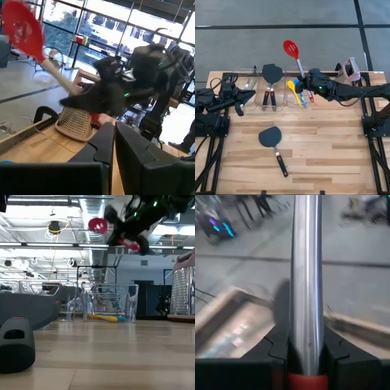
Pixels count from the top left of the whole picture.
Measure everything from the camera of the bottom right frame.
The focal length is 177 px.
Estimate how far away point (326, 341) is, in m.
0.071
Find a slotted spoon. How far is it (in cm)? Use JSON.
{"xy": [306, 277], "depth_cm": 7.6}
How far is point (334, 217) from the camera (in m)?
3.321
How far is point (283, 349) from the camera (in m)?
0.065
